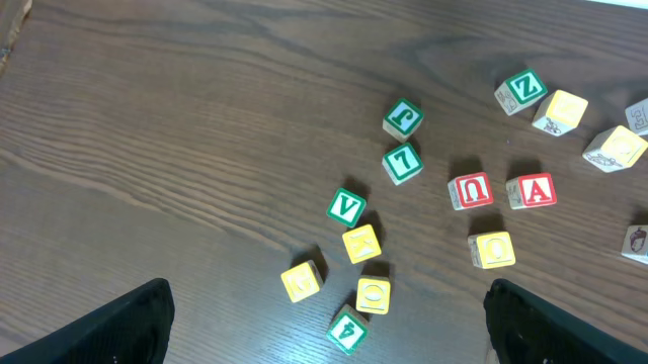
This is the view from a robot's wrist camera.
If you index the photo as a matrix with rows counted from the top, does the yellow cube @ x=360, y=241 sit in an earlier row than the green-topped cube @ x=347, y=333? Yes.
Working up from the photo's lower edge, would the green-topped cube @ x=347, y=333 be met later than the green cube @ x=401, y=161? No.
